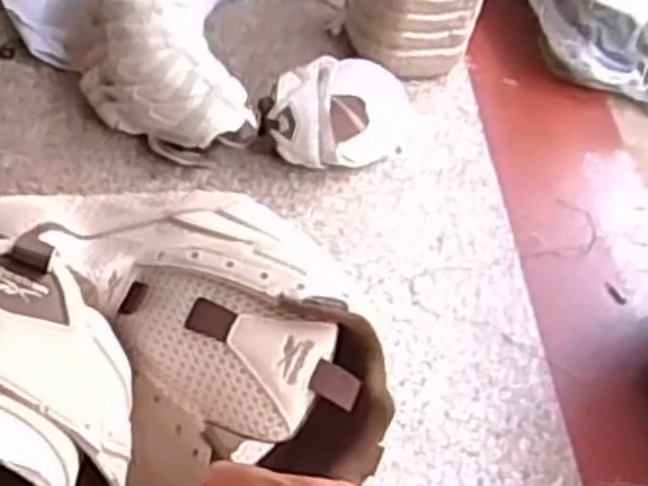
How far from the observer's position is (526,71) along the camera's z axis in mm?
1620

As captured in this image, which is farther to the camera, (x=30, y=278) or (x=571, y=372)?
(x=571, y=372)

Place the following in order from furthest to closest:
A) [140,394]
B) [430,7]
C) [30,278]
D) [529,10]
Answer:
[529,10]
[430,7]
[140,394]
[30,278]

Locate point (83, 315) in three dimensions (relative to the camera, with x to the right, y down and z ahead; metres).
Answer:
(-0.095, 0.029, 0.354)

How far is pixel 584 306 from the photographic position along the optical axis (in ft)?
4.043

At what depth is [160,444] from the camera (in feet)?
1.276

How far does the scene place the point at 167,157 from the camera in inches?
50.67

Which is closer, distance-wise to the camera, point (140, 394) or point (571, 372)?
point (140, 394)

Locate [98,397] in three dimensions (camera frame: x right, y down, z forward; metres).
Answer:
(-0.088, 0.060, 0.345)

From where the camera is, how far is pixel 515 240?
1323mm

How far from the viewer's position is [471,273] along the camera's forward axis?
4.050 ft

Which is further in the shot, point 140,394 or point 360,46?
point 360,46

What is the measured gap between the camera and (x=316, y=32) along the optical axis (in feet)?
5.227

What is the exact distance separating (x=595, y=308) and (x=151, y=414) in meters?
0.936

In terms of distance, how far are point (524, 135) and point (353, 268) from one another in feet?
1.539

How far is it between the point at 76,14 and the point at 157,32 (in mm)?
277

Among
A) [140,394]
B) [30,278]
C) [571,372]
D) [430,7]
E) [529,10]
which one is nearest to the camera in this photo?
[30,278]

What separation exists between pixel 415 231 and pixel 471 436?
1.102 ft

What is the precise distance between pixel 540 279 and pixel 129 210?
0.916 m

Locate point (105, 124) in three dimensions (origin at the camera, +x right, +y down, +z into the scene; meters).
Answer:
(-0.316, -0.168, 1.328)

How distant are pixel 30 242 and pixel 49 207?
8.1 centimetres

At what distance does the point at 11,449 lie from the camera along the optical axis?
294 millimetres

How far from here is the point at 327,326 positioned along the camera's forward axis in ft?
1.333
